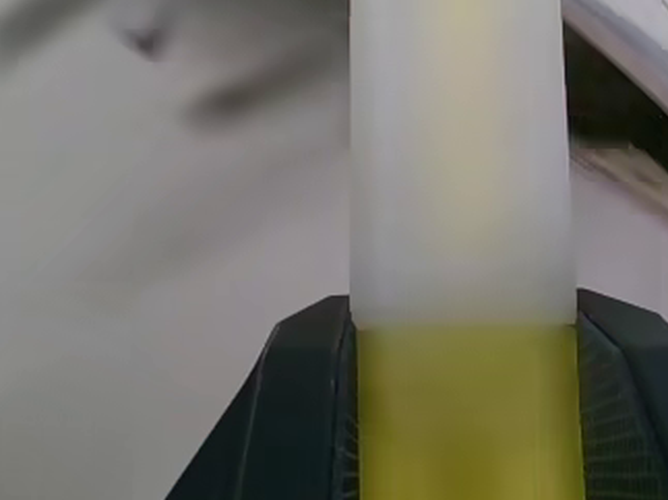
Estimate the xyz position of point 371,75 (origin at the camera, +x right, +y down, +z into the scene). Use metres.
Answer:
(0.004, -0.020, 0.093)

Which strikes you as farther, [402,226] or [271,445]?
[402,226]

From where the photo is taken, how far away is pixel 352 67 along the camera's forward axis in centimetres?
9.6

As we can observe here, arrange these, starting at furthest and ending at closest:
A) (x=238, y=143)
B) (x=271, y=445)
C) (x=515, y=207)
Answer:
(x=238, y=143), (x=515, y=207), (x=271, y=445)

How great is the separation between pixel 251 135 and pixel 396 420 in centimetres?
16.2

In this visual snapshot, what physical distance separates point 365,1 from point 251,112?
14.6 cm

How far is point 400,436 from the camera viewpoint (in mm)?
84

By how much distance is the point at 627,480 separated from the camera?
6.9 cm

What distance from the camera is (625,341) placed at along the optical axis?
0.076 metres

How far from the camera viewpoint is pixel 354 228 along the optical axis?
9.1 centimetres

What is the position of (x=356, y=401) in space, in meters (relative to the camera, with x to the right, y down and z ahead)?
(0.002, 0.016, 0.084)

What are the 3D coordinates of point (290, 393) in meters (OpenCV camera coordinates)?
(-0.004, 0.013, 0.072)

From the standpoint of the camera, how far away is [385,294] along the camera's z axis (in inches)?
3.44

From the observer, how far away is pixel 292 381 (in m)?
0.074

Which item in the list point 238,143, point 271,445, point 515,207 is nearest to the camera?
point 271,445

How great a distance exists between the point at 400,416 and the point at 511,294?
0.057 ft

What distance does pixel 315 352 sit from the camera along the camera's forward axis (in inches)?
3.07

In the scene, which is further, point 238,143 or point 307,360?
point 238,143

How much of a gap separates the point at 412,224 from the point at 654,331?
2.7 cm

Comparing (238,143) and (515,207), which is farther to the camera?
(238,143)

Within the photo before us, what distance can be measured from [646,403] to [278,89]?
0.624 ft

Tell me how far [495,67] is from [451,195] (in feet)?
0.052

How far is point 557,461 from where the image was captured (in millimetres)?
83
